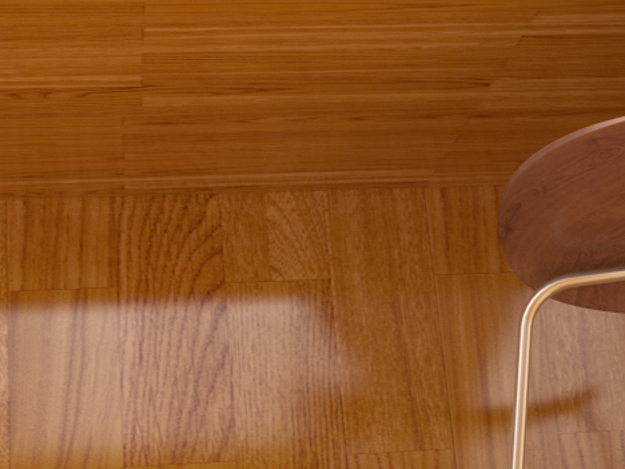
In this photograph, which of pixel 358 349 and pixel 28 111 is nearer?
pixel 28 111

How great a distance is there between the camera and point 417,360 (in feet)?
4.25

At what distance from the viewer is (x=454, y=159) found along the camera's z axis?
4.24 ft

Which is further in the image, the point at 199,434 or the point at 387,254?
the point at 387,254

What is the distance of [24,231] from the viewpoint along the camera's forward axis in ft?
4.19

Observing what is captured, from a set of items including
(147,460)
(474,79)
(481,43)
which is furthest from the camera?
(147,460)

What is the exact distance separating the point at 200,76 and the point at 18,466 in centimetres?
45

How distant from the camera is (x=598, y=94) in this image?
45.9 inches

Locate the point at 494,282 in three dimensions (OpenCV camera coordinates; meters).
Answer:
(0.20, 0.05, 1.34)

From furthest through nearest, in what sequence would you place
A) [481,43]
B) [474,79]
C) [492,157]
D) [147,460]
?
1. [492,157]
2. [147,460]
3. [474,79]
4. [481,43]

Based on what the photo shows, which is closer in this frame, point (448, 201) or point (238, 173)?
point (238, 173)

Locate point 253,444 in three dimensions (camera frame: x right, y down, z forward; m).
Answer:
(-0.06, 0.22, 1.24)

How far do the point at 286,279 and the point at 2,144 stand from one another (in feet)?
1.13

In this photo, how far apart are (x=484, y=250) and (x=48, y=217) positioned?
0.49m

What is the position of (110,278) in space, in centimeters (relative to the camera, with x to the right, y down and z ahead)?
(-22, 5, 128)

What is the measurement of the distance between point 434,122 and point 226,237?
0.89 feet

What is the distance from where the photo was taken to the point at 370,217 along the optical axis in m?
1.34

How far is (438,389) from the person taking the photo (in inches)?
50.7

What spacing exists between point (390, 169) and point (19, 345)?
442mm

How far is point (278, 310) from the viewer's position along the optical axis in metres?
1.29

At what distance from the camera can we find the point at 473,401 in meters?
1.29

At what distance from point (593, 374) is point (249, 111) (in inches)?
19.6

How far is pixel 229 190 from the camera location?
4.33ft
